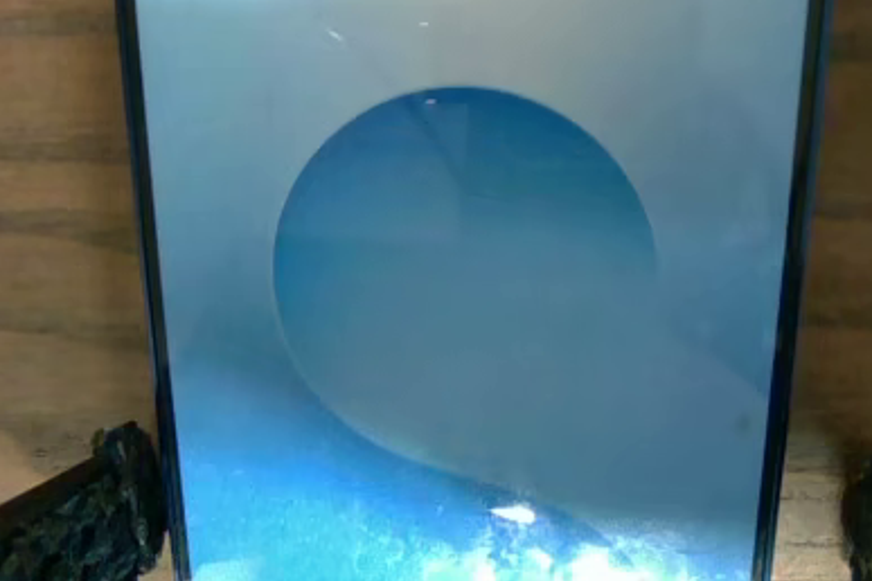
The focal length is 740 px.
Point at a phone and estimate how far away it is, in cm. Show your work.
Position in the image: (472, 32)
Edge pixels: (143, 238), (803, 238)
Span in pixels = 803 - 143 = 660 px
Actual span ≈ 7.4 cm
Distance from the camera = focal length × actual span / span in pixels = 740 × 7.4 / 660 = 8.3 cm
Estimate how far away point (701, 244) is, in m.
0.081
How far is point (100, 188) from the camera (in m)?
0.091
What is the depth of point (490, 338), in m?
0.084
